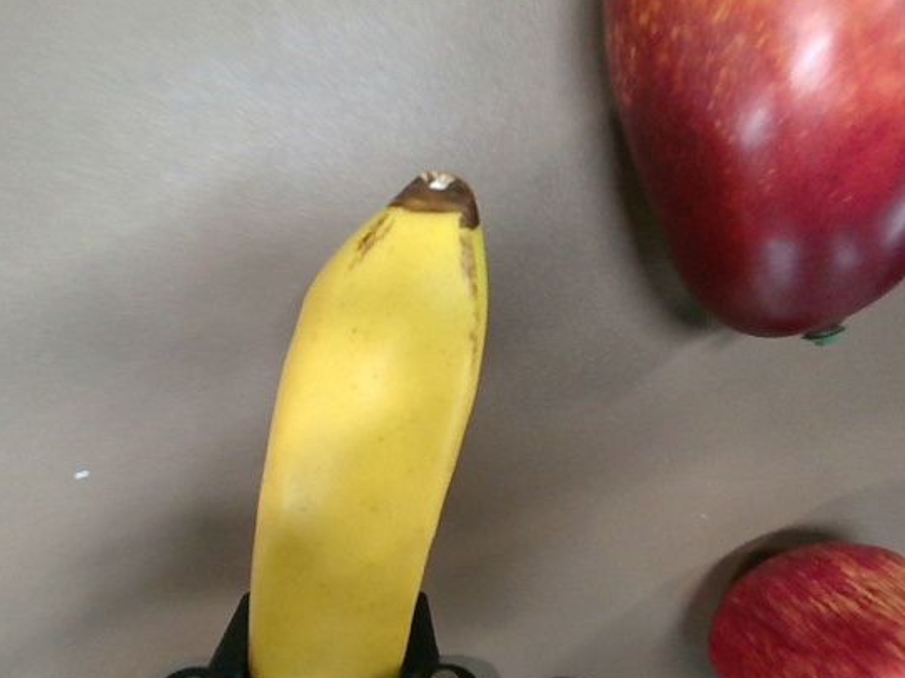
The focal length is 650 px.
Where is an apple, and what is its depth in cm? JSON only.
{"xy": [758, 87], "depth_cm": 12.1}
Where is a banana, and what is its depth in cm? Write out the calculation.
Pixel: (379, 374)
Edge pixels: (266, 456), (443, 497)
Apparent span = √((443 - 266)² + (497 - 456)²) = 182 px
Physical span ≈ 3.3 cm
Distance = focal length · physical span / apparent span = 650 · 3.3 / 182 = 11.8 cm
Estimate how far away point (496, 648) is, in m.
0.208
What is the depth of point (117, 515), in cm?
18.4
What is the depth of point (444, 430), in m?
0.114
